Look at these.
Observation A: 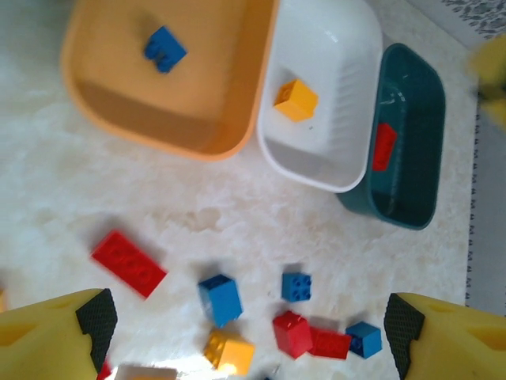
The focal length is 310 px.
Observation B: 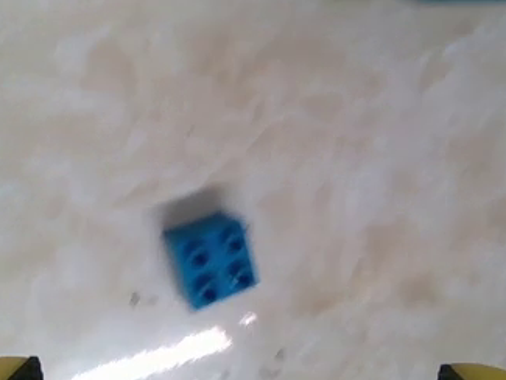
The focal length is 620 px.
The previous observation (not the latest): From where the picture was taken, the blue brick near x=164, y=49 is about 28.6 centimetres away.
